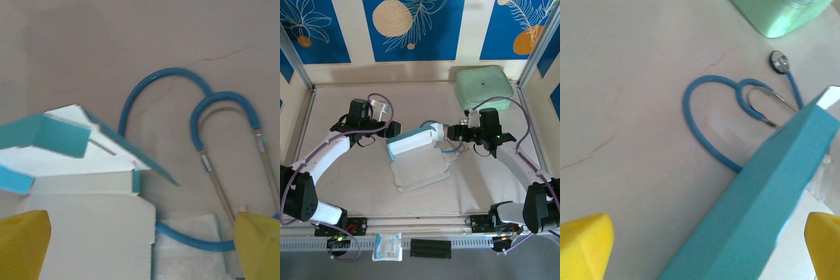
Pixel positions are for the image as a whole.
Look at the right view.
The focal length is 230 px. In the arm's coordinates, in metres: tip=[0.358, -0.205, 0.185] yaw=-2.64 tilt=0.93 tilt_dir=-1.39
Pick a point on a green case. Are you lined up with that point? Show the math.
Green case: pixel (780, 14)
Spot straight below the gripper: (646, 234)
Error right in the picture: about 0.180 m
Error up in the picture: about 0.344 m
Picture right, in the arm's axes = (cos(yaw), sin(yaw)) = (cos(-2.64), sin(-2.64)) = (-0.877, -0.481)
Picture up, in the arm's axes = (-sin(yaw), cos(yaw)) = (0.481, -0.877)
Move = error right * picture right + error up * picture up = 0.180 * (-0.877, -0.481) + 0.344 * (0.481, -0.877) = (0.008, -0.388) m
Goal = tip + move = (0.358, -0.205) + (0.008, -0.388) = (0.366, -0.593) m
Distance to move = sqrt(0.008^2 + (-0.388)^2) = 0.388 m
Lined up (within 0.02 m)? 0.388 >= 0.02, so no
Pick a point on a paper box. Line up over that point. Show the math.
Paper box: pixel (769, 193)
Spot straight below the gripper: (646, 234)
Error right in the picture: about 0.060 m
Error up in the picture: about 0.023 m
Picture right, in the arm's axes = (cos(yaw), sin(yaw)) = (cos(-2.64), sin(-2.64)) = (-0.877, -0.481)
Picture up, in the arm's axes = (-sin(yaw), cos(yaw)) = (0.481, -0.877)
Move = error right * picture right + error up * picture up = 0.060 * (-0.877, -0.481) + 0.023 * (0.481, -0.877) = (-0.042, -0.049) m
Goal = tip + move = (0.358, -0.205) + (-0.042, -0.049) = (0.316, -0.254) m
Distance to move = sqrt((-0.042)^2 + (-0.049)^2) = 0.065 m
Lined up before moving (within 0.02 m)? 0.065 >= 0.02, so no
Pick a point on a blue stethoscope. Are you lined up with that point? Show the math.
Blue stethoscope: pixel (686, 110)
Spot straight below the gripper: (646, 234)
Error right in the picture: about 0.037 m
Error up in the picture: about 0.152 m
Picture right, in the arm's axes = (cos(yaw), sin(yaw)) = (cos(-2.64), sin(-2.64)) = (-0.877, -0.481)
Picture up, in the arm's axes = (-sin(yaw), cos(yaw)) = (0.481, -0.877)
Move = error right * picture right + error up * picture up = 0.037 * (-0.877, -0.481) + 0.152 * (0.481, -0.877) = (0.041, -0.151) m
Goal = tip + move = (0.358, -0.205) + (0.041, -0.151) = (0.399, -0.356) m
Distance to move = sqrt(0.041^2 + (-0.151)^2) = 0.156 m
Lined up (within 0.02 m)? 0.156 >= 0.02, so no
